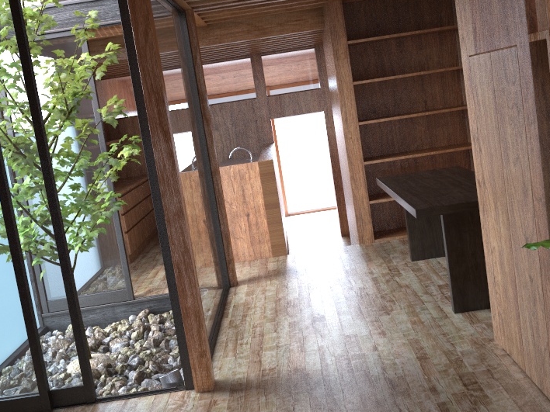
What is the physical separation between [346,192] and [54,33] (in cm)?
322

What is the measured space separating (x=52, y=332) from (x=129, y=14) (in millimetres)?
1751

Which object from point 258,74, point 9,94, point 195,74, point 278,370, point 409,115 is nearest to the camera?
point 9,94

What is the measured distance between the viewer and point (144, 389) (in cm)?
418

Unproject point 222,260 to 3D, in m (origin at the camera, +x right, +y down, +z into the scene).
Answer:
(-0.43, 0.45, 5.72)

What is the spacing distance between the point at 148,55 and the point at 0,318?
5.29 ft

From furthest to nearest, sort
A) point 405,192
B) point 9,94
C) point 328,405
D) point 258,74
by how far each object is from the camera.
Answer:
point 258,74 > point 405,192 > point 9,94 > point 328,405

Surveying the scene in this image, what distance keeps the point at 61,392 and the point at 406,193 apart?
8.27 ft

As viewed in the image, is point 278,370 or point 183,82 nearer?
point 278,370

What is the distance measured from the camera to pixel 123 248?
5.77 meters

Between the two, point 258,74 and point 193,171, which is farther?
point 258,74

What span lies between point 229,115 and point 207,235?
4.09 meters

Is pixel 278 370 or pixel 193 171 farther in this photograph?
pixel 193 171

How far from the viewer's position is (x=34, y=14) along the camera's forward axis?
444 cm

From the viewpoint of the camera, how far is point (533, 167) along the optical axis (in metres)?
2.79

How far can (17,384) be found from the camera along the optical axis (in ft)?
12.4

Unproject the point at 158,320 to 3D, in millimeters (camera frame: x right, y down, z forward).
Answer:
(-919, 903, 5475)

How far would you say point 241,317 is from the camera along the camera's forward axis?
16.2 feet

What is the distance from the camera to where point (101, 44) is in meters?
6.75

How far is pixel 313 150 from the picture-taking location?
36.7ft

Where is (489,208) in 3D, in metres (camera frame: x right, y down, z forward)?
(1.10, 0.01, 3.52)

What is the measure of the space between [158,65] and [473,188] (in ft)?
7.35

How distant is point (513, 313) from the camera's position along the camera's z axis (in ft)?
11.1
